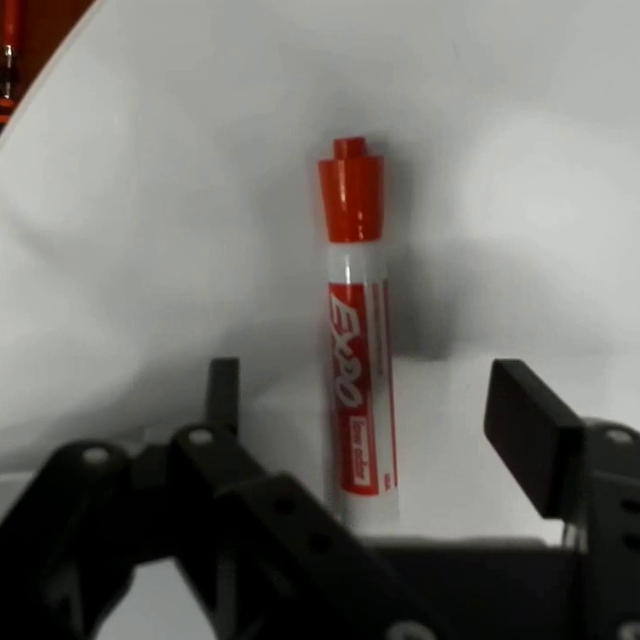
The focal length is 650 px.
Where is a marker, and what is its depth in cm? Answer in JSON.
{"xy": [350, 172], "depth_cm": 17.9}
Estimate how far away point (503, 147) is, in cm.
18.7
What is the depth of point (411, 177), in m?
0.189
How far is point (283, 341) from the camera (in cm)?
20.0
